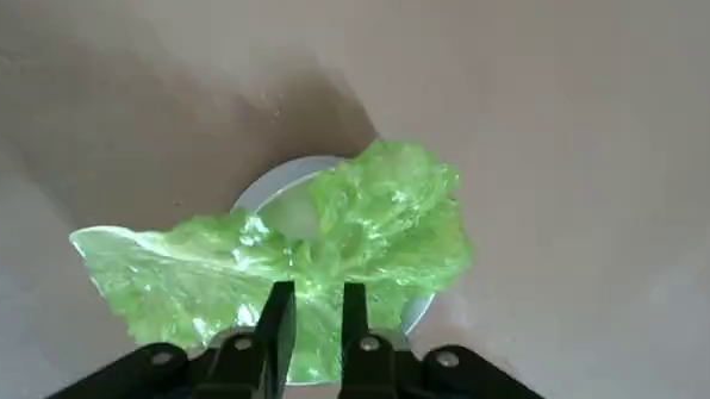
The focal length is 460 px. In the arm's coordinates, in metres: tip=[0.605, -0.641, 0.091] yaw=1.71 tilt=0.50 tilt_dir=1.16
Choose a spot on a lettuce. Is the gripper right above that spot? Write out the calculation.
Lettuce: pixel (321, 245)
Spot straight below the gripper: (314, 294)
Gap right in the image ≈ 0.006 m
Gap up in the image ≈ 0.014 m
Image right, in the arm's axes = (cos(yaw), sin(yaw)) = (cos(1.71), sin(1.71)) = (-0.139, 0.990)
Image up, in the arm's axes = (-sin(yaw), cos(yaw)) = (-0.990, -0.139)
Move = gap right × image right + gap up × image up = 0.006 × (-0.139, 0.990) + 0.014 × (-0.990, -0.139) = (-0.015, 0.004) m
Target = tip + move = (0.605, -0.641) + (-0.015, 0.004) = (0.590, -0.637) m
Length of the move = √((-0.015)² + 0.004²) = 0.016 m
Lined up (within 0.02 m)? 0.016 < 0.02, so yes
